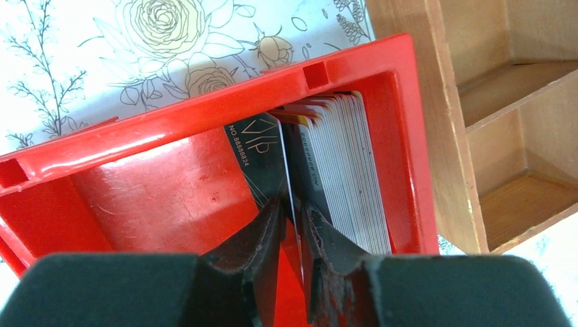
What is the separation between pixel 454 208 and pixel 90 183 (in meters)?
0.21

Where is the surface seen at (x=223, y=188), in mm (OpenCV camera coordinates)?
(-40, 13, 173)

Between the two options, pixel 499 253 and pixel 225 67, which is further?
pixel 499 253

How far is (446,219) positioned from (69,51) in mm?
230

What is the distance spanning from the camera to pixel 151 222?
17.0cm

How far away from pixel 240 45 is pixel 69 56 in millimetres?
82

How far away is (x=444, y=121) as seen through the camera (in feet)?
0.48

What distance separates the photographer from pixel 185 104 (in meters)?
0.09

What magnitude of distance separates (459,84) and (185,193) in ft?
0.60

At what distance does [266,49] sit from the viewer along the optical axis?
159 mm

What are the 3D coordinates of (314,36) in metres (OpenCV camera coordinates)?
(0.013, -0.072, 0.163)

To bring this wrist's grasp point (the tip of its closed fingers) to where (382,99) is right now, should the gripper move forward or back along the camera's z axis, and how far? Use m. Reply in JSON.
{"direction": "back", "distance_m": 0.036}

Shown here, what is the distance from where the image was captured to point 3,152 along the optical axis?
144 millimetres

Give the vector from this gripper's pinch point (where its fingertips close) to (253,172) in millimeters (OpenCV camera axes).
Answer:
(-20, -15, 15)

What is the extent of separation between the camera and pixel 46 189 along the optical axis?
13.4cm

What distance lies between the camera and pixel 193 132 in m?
0.09

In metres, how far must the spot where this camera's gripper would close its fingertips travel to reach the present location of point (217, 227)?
0.06

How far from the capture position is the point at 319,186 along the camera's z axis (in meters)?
0.13

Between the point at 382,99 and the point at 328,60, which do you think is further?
the point at 382,99

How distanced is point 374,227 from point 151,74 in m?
0.13

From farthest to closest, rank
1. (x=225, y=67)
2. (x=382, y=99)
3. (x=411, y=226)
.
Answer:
(x=225, y=67) > (x=411, y=226) > (x=382, y=99)

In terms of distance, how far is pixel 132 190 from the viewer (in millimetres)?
162

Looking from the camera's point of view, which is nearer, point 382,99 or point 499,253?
point 382,99

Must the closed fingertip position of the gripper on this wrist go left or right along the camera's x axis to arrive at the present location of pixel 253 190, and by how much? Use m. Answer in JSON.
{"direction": "left", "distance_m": 0.022}

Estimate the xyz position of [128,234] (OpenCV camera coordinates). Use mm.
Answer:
(-94, 39, 169)

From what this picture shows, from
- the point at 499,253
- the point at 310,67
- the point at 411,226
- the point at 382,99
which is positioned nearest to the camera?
the point at 310,67
